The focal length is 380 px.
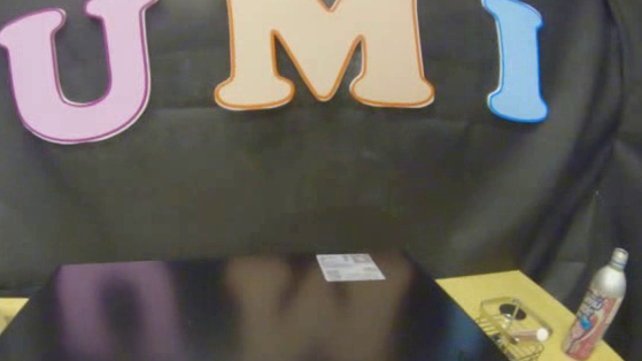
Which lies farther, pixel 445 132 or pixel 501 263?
pixel 501 263

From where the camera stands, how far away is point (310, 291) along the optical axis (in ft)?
0.80

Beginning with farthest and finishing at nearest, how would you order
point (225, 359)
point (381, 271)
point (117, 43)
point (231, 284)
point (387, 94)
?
point (387, 94), point (117, 43), point (381, 271), point (231, 284), point (225, 359)

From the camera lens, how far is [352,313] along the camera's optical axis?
0.728ft

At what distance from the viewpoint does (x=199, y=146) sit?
0.56m

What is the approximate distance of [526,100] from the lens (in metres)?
0.66

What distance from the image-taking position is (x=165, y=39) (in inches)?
19.79

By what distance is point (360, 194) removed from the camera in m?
0.63

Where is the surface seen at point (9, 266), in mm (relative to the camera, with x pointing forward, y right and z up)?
(512, -578, -152)

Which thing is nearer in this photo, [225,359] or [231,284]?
[225,359]

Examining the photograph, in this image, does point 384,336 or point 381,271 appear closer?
point 384,336

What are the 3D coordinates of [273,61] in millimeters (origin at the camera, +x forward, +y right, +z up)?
(544, -60, 209)

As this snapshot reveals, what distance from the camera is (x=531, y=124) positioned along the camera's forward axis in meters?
0.68

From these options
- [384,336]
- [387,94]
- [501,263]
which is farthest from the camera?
[501,263]

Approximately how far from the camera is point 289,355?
17.6cm

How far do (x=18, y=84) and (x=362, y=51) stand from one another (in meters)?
0.55

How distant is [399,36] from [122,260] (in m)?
0.64

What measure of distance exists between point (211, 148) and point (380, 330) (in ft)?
1.44

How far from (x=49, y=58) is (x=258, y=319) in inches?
22.53

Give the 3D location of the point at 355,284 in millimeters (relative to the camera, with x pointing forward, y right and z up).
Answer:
(259, 26, -83)

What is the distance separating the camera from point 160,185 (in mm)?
555

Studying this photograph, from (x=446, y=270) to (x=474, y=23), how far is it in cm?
55.5

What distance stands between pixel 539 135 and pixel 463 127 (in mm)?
207
